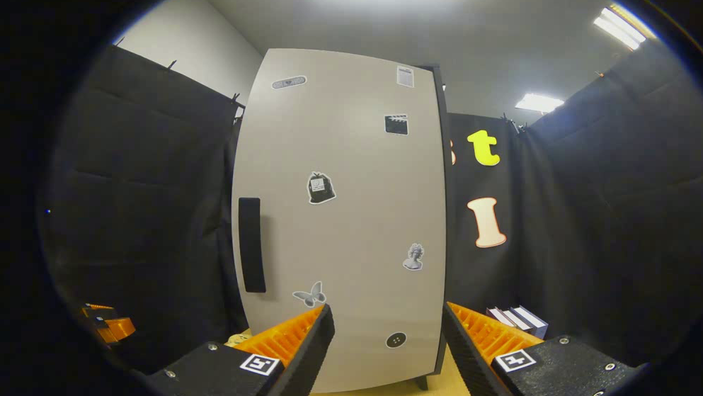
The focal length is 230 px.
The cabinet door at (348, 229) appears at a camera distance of 32 centimeters.
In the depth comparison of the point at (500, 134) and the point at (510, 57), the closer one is the point at (500, 134).
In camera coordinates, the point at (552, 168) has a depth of 75 centimeters.
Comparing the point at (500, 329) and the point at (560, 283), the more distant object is the point at (560, 283).
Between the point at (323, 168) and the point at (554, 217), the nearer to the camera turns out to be the point at (323, 168).
